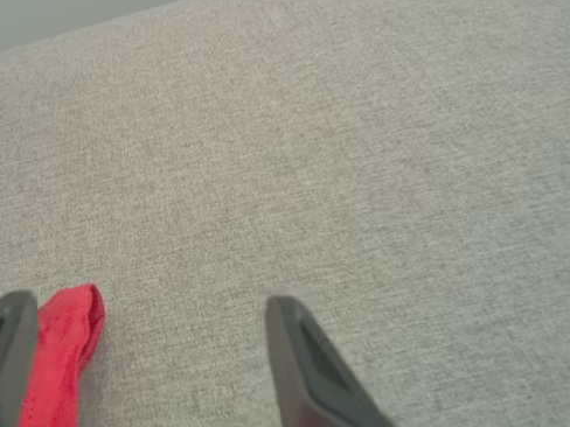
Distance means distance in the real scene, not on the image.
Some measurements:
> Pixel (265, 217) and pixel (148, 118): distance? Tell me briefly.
Roughly 3.3 inches.
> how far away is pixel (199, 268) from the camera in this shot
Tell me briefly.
7.3 inches, roughly.
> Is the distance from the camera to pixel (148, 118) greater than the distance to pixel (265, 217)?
Yes
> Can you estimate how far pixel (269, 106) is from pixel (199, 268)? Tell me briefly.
Close to 3.6 inches.
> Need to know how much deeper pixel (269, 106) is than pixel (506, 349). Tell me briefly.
Around 3.3 inches, I think.
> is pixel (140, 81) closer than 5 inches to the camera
No
